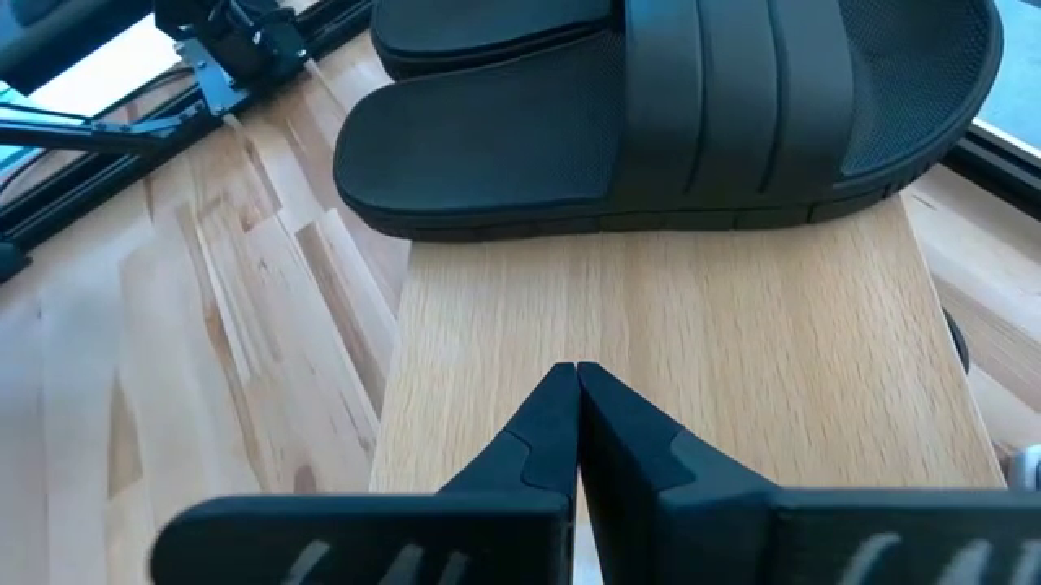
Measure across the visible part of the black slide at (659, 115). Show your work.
True size ≈ 24.6 cm
Opposite edges: (343, 129), (982, 102)
Apparent size = √((982 - 343)² + (129 - 102)²) = 640 px
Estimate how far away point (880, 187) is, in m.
0.182
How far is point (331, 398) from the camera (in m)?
0.387
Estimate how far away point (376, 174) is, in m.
0.227
